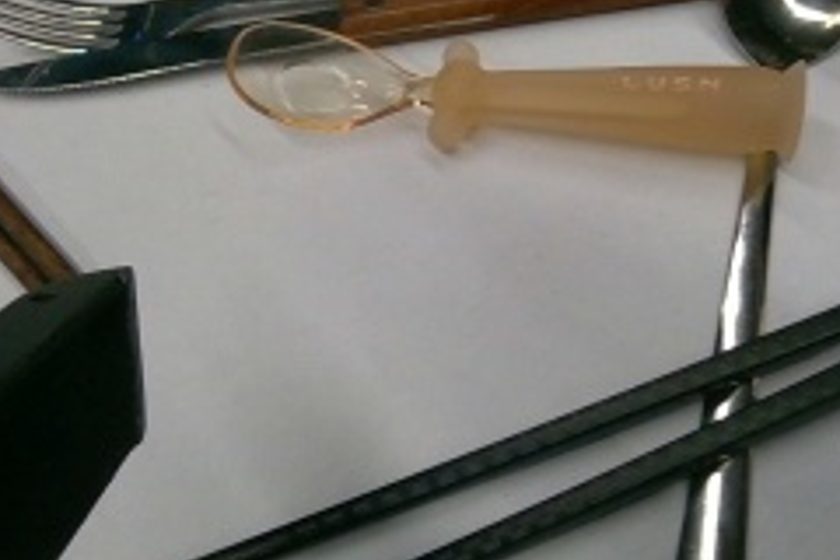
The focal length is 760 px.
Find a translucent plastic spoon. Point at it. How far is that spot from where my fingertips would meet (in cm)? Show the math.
Where the fingertips would meet: at (479, 282), depth ≈ 11.2 cm
Translucent plastic spoon: at (313, 78), depth ≈ 19.5 cm
Forward = object depth - fingertip depth = 19.5 - 11.2 = 8.3 cm
Right of the fingertips ≈ -3.6 cm
Down from the fingertips ≈ -4.7 cm
Distance = sqrt(forward^2 + right^2 + down^2) = sqrt(8.3^2 + (-3.6)^2 + (-4.7)^2) = 10.2 cm
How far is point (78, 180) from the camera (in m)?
0.19
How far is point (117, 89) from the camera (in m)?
0.20
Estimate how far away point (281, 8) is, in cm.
20.8
